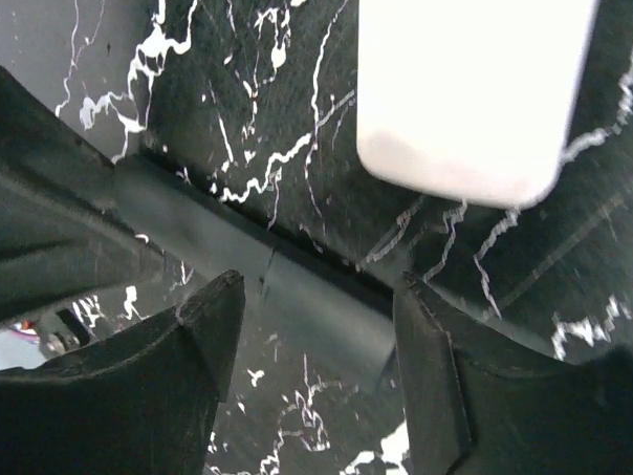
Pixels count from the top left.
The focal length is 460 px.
<question>which way to nudge the arm for the white remote at 476,37, left or right</question>
<answer>Right</answer>
